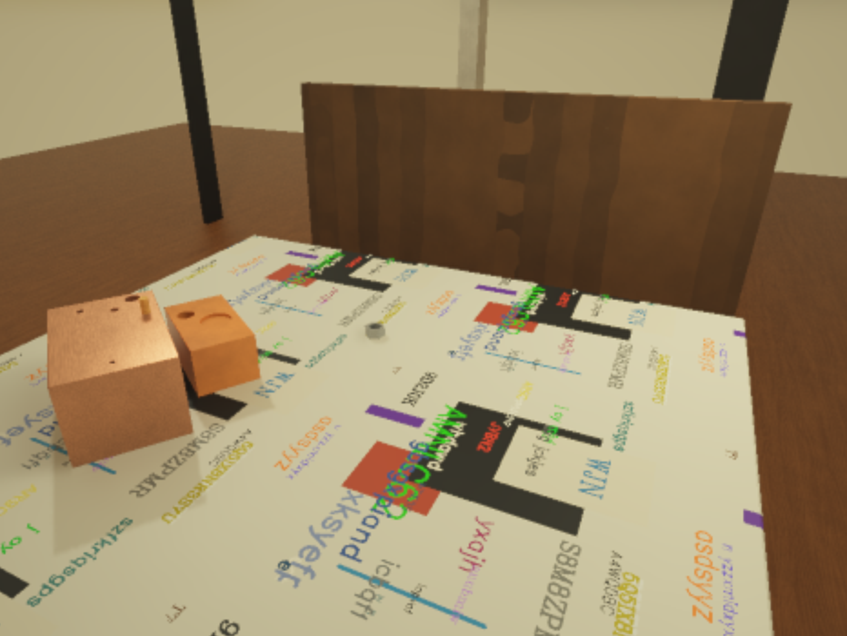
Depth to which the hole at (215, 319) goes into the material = 0.3 cm
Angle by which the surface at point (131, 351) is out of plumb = 90 deg
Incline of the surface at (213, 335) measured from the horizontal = 3 deg
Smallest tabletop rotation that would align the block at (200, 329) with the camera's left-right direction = 56 deg
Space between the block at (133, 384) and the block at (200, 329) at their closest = 0.9 cm
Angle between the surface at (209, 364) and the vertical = 0 deg
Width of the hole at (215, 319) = 3.0 cm
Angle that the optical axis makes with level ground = 27 deg
